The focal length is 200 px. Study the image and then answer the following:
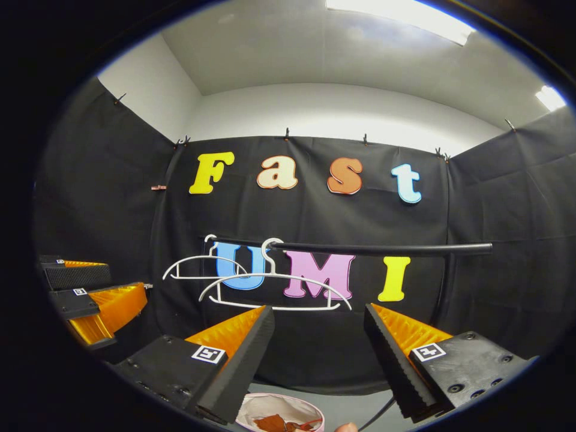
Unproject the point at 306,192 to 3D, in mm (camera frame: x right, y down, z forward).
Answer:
(97, -142, 1029)

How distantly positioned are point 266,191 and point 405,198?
81.0cm

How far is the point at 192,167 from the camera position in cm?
112.6

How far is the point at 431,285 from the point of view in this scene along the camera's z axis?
0.803 meters

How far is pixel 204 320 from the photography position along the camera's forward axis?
0.855 metres

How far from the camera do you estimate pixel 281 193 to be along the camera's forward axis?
3.407 feet

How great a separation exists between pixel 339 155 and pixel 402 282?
3.006 ft

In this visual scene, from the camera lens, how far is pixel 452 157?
102.4cm

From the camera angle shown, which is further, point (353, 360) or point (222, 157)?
point (222, 157)

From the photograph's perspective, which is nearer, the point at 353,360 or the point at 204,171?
the point at 353,360

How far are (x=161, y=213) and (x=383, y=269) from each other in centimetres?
134.3

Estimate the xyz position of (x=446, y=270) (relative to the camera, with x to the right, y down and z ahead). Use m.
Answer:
(0.919, 0.367, 0.805)

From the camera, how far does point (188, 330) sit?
844mm

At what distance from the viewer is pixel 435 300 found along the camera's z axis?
77.2 cm

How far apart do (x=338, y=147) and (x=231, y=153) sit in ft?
2.220

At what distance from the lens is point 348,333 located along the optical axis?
773 millimetres

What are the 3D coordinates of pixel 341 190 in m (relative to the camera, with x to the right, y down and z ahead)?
(0.295, -0.162, 1.025)

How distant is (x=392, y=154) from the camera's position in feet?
3.539

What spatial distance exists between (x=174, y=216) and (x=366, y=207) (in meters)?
1.139

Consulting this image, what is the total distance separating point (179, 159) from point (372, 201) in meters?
1.315
